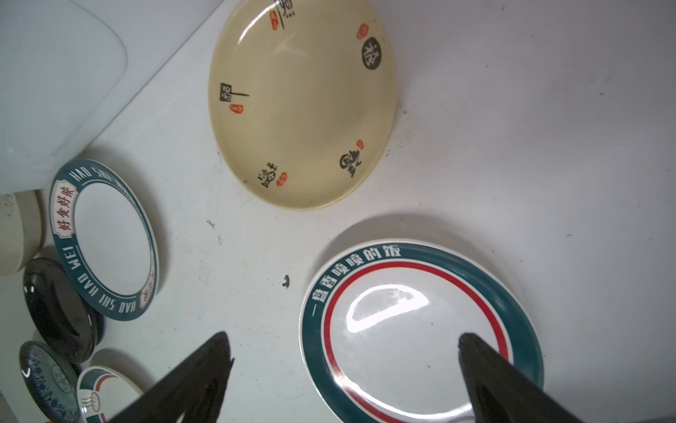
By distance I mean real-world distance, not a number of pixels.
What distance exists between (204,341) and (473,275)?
0.968ft

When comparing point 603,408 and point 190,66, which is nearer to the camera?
point 603,408

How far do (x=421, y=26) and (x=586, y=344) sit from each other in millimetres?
229

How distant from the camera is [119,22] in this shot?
0.163m

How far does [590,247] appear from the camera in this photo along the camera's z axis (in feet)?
0.487

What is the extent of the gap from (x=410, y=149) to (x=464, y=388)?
0.440ft

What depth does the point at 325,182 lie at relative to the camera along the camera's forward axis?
19.0 centimetres

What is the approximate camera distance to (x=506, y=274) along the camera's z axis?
167mm

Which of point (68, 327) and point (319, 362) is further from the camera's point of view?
point (68, 327)

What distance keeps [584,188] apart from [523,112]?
0.057 metres

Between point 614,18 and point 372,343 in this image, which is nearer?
point 614,18

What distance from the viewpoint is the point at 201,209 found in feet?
0.788

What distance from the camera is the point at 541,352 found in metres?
0.155

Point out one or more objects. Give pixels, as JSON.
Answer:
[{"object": "teal-patterned plate", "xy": [47, 381]}]

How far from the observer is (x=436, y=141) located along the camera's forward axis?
0.164 meters

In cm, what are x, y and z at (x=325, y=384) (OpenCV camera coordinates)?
(-1.5, 15.2, 22.1)

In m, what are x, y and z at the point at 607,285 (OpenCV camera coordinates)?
(0.168, 0.045, 0.149)

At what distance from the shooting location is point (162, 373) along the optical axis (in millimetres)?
314
